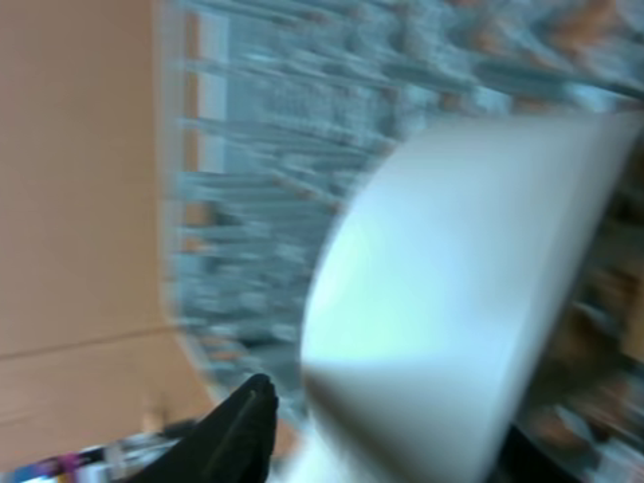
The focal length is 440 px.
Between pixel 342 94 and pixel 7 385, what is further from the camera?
pixel 7 385

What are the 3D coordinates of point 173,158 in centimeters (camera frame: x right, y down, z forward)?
(-15.7, -8.8, 48.0)

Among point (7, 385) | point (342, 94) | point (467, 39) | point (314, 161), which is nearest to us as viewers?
point (467, 39)

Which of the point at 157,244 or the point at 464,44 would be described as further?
the point at 157,244

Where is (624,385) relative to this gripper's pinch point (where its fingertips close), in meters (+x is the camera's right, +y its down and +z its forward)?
(0.126, 0.030, 0.085)

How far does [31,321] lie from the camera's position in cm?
53.3

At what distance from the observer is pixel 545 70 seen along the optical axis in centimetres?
19.7

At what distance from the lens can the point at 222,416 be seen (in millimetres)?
74

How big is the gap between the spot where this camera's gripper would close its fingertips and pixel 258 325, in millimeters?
396

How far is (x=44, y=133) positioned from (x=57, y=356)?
264 millimetres

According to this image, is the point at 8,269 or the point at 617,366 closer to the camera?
the point at 617,366

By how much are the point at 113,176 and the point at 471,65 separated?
1.463 feet

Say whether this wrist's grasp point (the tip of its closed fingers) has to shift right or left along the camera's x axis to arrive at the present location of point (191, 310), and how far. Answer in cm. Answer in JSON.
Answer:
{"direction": "left", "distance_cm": 15.6}

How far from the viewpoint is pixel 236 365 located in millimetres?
413

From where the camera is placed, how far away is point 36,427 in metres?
0.562

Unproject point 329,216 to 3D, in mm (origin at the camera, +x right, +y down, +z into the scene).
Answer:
(7, -21, 365)

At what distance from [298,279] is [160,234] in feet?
0.801

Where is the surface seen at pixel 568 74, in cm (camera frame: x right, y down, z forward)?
(11.2, -7.6, 18.9)

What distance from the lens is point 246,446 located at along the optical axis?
74 mm

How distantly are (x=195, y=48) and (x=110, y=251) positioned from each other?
264 millimetres

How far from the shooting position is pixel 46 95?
48.6 centimetres

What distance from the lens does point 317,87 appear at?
1.192 ft

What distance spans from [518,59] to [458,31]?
0.040 meters

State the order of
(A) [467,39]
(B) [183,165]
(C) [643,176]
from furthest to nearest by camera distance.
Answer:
(B) [183,165] > (A) [467,39] > (C) [643,176]

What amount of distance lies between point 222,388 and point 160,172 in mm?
295

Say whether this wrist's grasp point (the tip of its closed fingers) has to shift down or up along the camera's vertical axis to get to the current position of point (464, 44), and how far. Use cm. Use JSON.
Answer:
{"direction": "up", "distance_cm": 14.1}

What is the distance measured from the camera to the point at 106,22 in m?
0.493
